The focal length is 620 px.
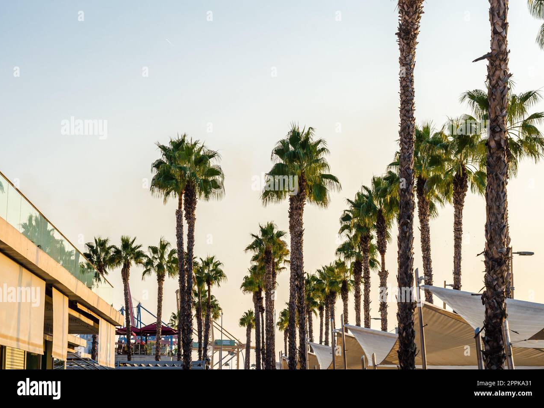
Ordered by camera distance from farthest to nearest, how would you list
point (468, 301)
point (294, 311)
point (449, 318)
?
1. point (294, 311)
2. point (449, 318)
3. point (468, 301)

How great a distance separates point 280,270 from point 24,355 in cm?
4504

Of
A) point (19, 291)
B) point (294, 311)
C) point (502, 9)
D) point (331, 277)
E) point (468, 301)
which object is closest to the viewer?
point (502, 9)

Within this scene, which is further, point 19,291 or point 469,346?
point 469,346

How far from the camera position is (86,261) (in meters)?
28.4

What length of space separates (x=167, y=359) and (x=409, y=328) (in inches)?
1917

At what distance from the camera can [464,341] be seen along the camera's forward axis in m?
29.8

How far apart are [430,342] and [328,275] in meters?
41.8

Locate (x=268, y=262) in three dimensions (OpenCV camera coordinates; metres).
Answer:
(-0.31, 5.63, 59.41)

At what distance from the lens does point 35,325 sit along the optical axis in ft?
69.0

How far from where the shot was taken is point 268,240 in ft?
193

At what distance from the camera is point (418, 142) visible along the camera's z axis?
1425 inches

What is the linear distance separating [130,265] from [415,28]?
47394mm

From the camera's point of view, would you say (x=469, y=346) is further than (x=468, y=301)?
Yes

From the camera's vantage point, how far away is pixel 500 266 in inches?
593

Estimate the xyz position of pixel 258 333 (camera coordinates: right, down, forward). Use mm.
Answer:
(-1712, 16478, 78008)

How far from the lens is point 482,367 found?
878 inches

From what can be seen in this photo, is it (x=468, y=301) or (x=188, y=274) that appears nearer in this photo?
(x=468, y=301)

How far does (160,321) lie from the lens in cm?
6330

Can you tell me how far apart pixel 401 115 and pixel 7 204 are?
13.4m

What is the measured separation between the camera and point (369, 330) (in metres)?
33.1

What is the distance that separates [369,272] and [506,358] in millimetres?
28814

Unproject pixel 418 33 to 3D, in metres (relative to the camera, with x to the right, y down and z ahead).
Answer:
(5.32, -6.20, 22.38)
